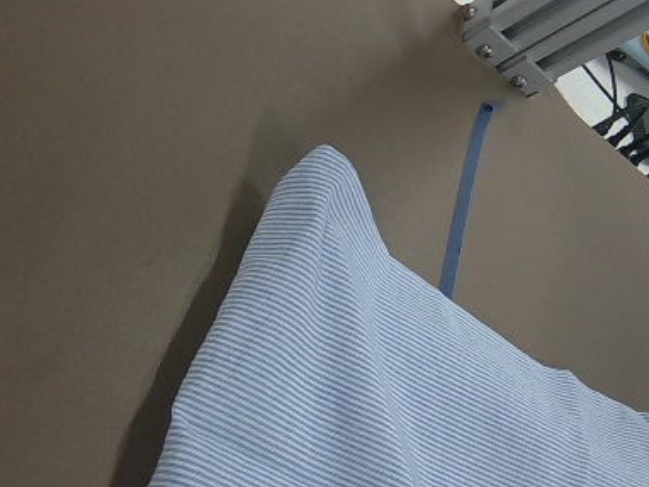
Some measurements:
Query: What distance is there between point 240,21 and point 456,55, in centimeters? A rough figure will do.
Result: About 15 centimeters.
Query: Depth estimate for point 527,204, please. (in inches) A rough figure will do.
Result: 19 inches or so.
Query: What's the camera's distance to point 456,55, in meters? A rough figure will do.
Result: Around 0.48 meters.
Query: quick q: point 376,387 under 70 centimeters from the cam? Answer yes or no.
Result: Yes.
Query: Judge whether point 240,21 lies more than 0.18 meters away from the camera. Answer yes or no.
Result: Yes.
